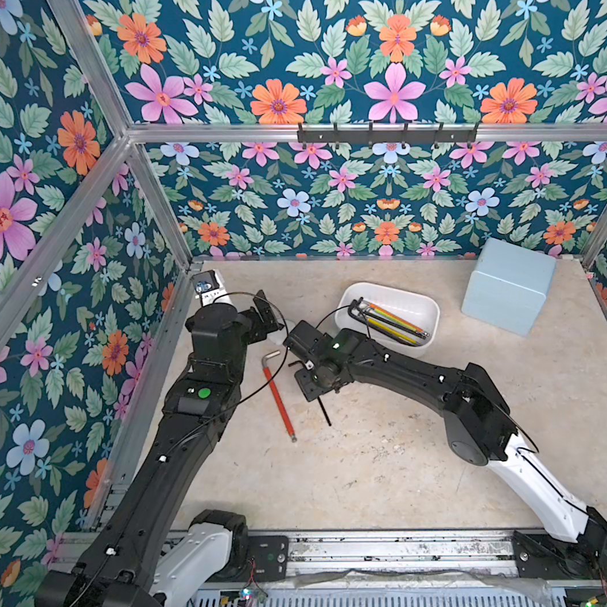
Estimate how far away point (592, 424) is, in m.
0.92
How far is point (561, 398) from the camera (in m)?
0.96
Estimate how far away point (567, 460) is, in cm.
86.5
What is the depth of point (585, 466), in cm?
85.9
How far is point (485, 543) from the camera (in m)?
0.77
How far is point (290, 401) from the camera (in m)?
0.95
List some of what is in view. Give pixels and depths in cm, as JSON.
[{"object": "pale blue stacked box", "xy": [510, 287], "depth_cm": 94.9}, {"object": "aluminium base rail", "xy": [526, 564], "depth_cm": 74.1}, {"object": "red handled hex key", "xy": [266, 370], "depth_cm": 99.4}]
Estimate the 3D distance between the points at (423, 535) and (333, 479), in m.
0.20
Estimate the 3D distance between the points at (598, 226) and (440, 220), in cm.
44.0
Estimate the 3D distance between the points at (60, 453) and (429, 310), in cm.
82.0
